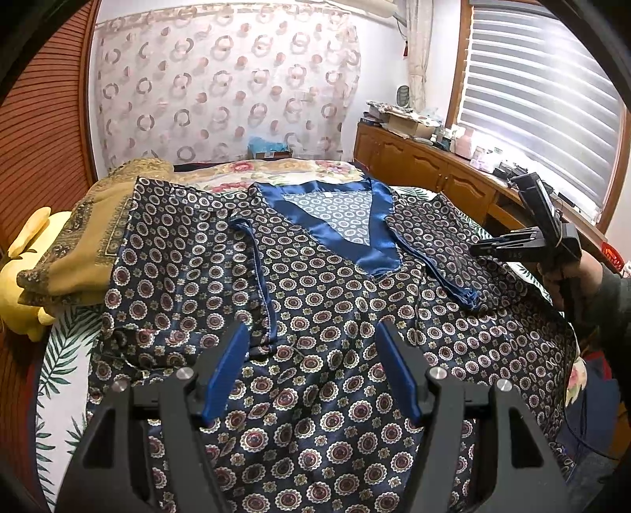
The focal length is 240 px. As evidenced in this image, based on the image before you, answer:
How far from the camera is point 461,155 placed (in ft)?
4.56

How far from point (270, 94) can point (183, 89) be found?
0.72 metres

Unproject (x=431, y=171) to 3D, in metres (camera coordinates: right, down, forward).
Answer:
(0.800, -0.610, 1.417)

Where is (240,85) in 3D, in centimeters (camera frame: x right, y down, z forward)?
(-57.9, -140.6, 148.9)

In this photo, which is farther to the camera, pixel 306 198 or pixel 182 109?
pixel 182 109

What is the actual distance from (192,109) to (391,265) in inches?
78.32

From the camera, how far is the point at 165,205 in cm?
24.0

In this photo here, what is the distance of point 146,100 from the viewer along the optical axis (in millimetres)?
1227

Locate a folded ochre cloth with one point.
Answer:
(91, 236)

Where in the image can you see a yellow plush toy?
(14,302)

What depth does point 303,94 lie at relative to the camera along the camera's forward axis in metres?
1.70

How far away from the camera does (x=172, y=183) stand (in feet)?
0.89

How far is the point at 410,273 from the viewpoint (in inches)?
9.51

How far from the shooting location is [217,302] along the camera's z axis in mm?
198

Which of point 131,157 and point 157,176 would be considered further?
point 131,157

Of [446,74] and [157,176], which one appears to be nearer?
[157,176]

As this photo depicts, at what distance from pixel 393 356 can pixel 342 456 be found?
86 millimetres

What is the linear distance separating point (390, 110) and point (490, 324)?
6.316ft

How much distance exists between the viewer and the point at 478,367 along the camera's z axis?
0.552ft
